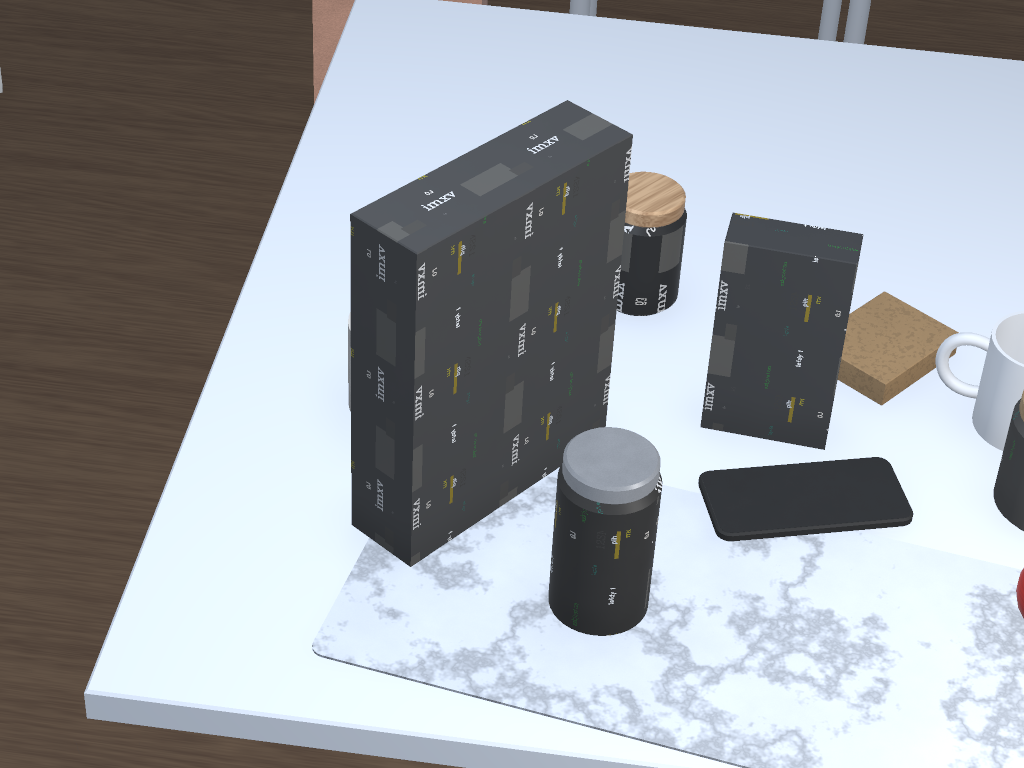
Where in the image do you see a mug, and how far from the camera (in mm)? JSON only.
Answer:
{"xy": [994, 378], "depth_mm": 1602}

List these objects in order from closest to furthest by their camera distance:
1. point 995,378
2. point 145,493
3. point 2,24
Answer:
point 995,378 → point 145,493 → point 2,24

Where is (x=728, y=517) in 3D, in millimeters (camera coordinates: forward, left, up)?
(1537, -156, -96)

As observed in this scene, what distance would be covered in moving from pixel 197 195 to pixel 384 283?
5.849 feet

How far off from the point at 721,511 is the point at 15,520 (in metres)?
1.249

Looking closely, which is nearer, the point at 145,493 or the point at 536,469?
the point at 536,469

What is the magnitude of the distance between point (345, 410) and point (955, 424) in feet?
1.542

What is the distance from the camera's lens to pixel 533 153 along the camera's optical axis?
1.420m

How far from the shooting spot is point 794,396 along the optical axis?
1.592 m

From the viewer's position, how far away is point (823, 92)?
6.649ft

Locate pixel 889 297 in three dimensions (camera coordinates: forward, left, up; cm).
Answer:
(173.5, -30.7, 7.0)

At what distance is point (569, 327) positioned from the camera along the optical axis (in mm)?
1501

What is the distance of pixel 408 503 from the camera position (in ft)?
4.786

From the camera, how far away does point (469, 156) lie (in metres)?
1.413

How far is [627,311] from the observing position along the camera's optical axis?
1729mm

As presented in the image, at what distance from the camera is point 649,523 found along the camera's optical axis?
1.394m

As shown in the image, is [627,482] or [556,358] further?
[556,358]

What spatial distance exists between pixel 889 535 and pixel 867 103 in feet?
1.979
